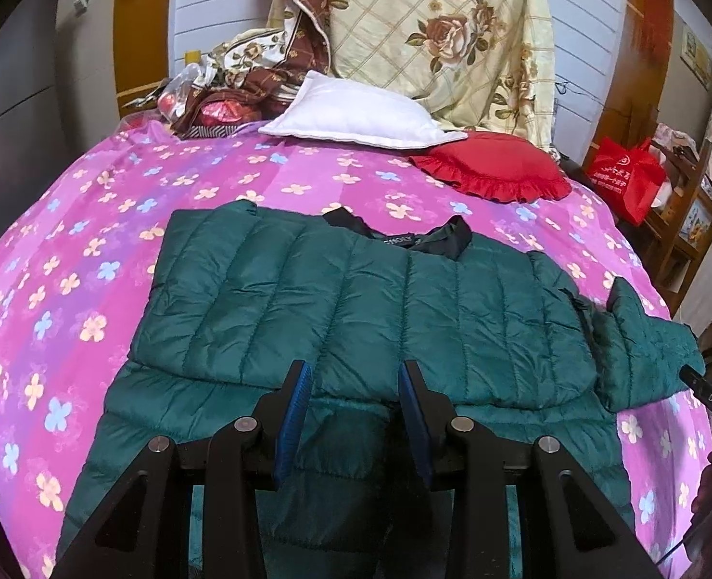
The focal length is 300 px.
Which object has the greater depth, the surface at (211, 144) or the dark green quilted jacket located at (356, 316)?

The surface at (211, 144) is deeper.

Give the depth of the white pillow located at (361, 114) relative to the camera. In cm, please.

The camera is 55.9 cm from the white pillow located at (361, 114).

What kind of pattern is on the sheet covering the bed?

It has a pattern of small scattered flowers.

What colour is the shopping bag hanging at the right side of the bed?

The bag is red.

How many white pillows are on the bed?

There is one white pillow.

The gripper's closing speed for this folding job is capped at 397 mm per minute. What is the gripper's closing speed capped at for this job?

397 mm per minute

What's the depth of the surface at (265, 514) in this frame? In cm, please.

12.8 cm from the camera.

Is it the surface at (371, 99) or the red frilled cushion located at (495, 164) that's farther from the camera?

The surface at (371, 99) is the farther one.

